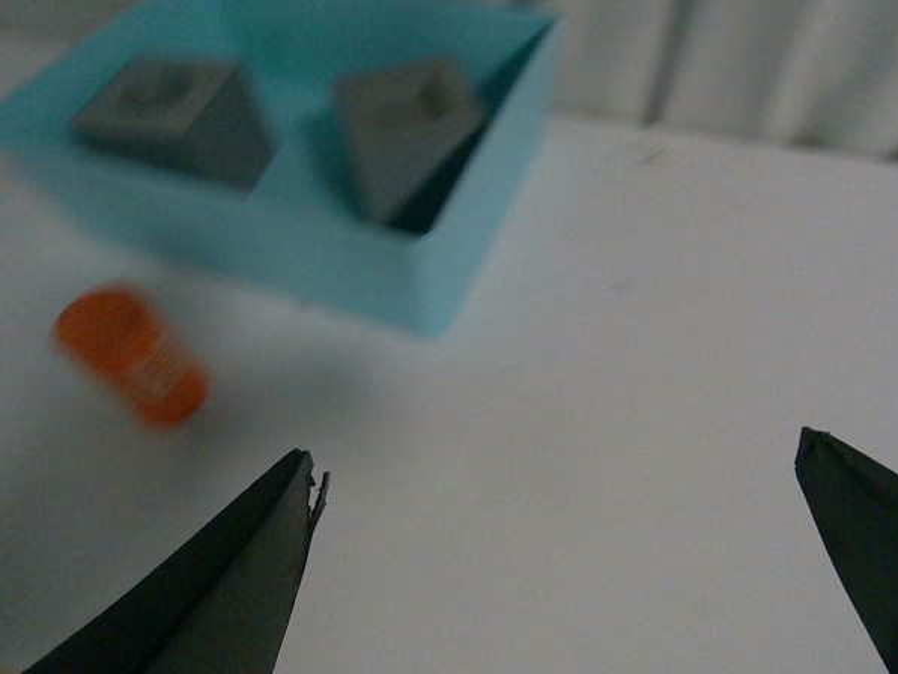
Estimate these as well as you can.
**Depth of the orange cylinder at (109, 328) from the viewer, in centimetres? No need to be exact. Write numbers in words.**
thirty-one centimetres

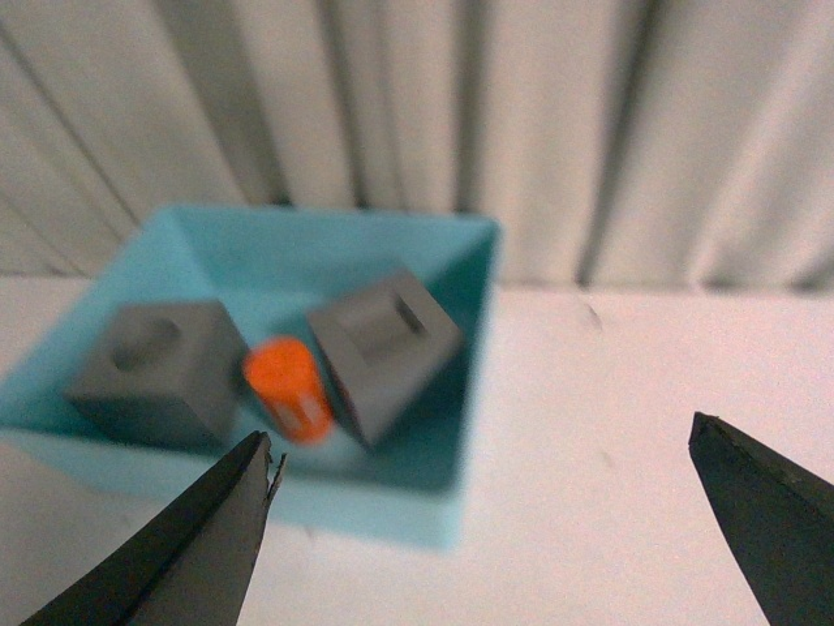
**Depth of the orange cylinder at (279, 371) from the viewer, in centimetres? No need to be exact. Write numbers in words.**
thirty-five centimetres

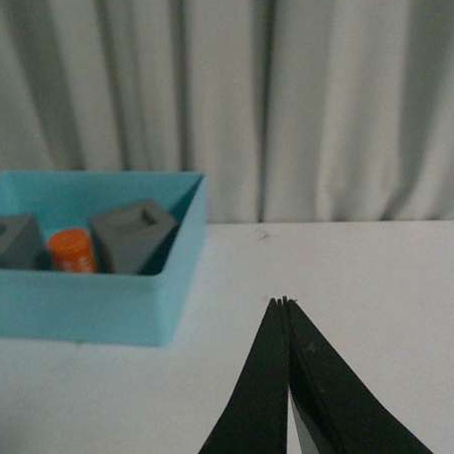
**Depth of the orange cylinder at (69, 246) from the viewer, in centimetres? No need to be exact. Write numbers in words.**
forty-five centimetres

